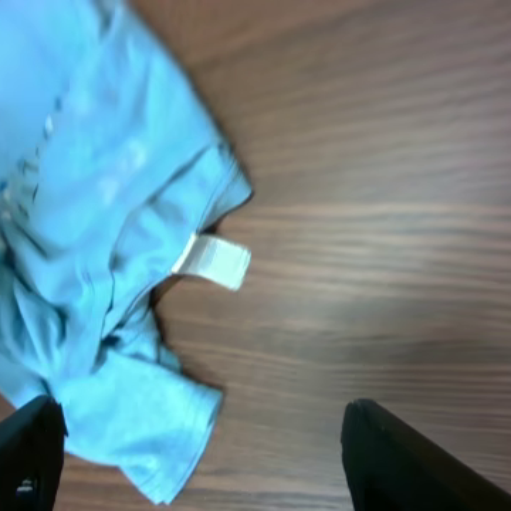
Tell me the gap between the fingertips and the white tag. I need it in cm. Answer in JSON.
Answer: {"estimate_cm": 20.4}
